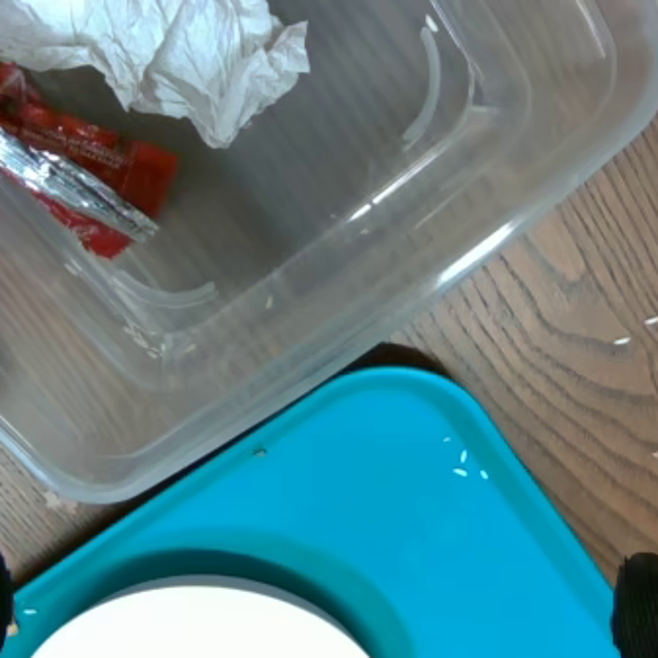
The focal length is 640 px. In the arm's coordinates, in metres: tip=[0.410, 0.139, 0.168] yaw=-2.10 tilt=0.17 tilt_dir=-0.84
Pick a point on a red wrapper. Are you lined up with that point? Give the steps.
Red wrapper: pixel (28, 120)
Going straight down, the gripper lands at: (293, 312)
Gap right in the image ≈ -0.086 m
Gap up in the image ≈ 0.072 m
Image right, in the arm's axes = (cos(yaw), sin(yaw)) = (cos(-2.10), sin(-2.10)) = (-0.505, -0.863)
Image up, in the arm's axes = (-sin(yaw), cos(yaw)) = (0.863, -0.505)
Move = gap right × image right + gap up × image up = -0.086 × (-0.505, -0.863) + 0.072 × (0.863, -0.505) = (0.106, 0.038) m
New position = tip + move = (0.410, 0.139) + (0.106, 0.038) = (0.516, 0.177) m
Distance to move = √(0.106² + 0.038²) = 0.113 m
Lined up (within 0.02 m)? 0.113 ≥ 0.02, so no
